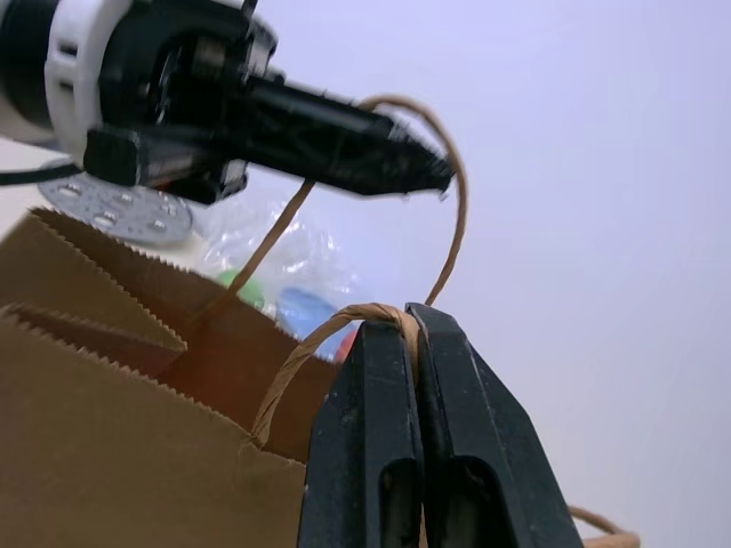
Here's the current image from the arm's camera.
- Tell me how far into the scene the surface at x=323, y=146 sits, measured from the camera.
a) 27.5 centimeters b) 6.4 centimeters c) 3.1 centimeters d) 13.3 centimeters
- d
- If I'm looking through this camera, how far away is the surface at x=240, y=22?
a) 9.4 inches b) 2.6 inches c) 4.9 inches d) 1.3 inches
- c
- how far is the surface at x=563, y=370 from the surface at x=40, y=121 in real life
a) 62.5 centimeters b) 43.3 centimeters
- a
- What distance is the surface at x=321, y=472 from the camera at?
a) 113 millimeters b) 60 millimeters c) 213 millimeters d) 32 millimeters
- b
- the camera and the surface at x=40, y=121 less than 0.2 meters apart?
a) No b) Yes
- b
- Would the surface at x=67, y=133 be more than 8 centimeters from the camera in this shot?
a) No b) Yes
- b
